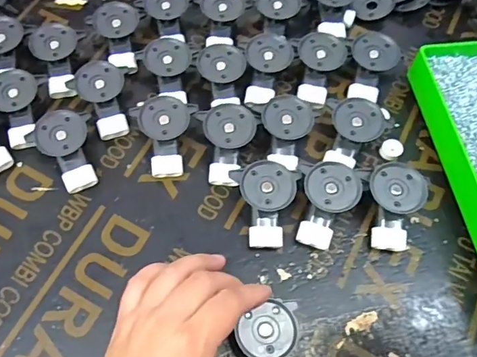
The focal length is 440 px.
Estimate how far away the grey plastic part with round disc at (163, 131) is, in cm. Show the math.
Edge pixels: (163, 95), (163, 178)
Actual span ≈ 7.2 cm
Apparent span = 178 − 95 = 83 px
Distance from the camera = focal length × actual span ÷ apparent span = 440 × 7.2 ÷ 83 = 38.2 cm
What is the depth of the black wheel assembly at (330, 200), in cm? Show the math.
Edge pixels: (341, 163), (313, 247)
Actual span ≈ 7.2 cm
Apparent span = √((341 − 313)² + (247 − 163)²) = 89 px
Distance from the camera = focal length × actual span ÷ apparent span = 440 × 7.2 ÷ 89 = 35.6 cm
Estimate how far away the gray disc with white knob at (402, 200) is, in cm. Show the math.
Edge pixels: (398, 162), (399, 252)
Actual span ≈ 7.3 cm
Apparent span = √((399 − 398)² + (252 − 162)²) = 90 px
Distance from the camera = focal length × actual span ÷ apparent span = 440 × 7.3 ÷ 90 = 35.7 cm
